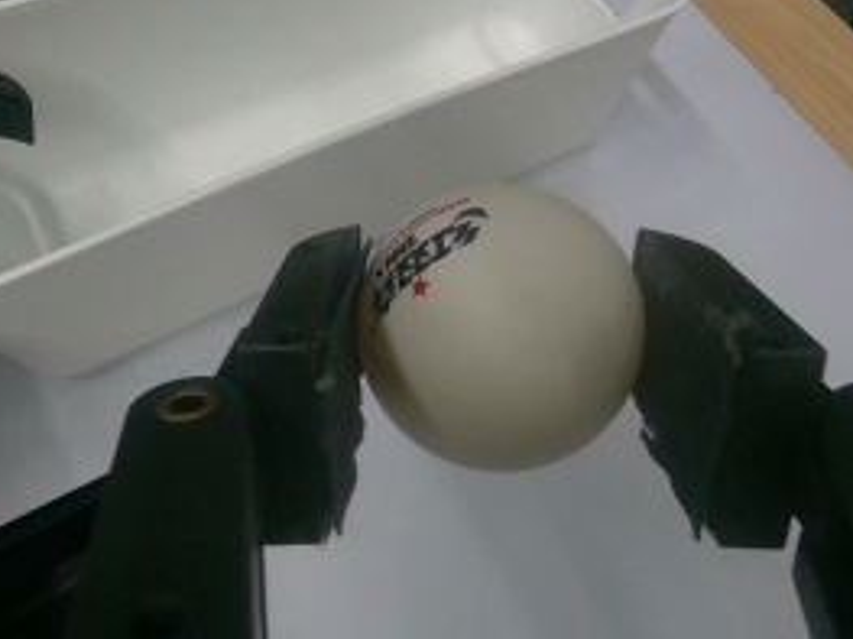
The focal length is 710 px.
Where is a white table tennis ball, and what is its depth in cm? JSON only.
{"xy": [501, 300], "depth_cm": 8.4}
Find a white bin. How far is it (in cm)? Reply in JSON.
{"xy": [358, 60], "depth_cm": 33.6}
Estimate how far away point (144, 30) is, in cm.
26.0
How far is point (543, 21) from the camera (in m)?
0.340
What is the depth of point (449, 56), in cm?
35.0
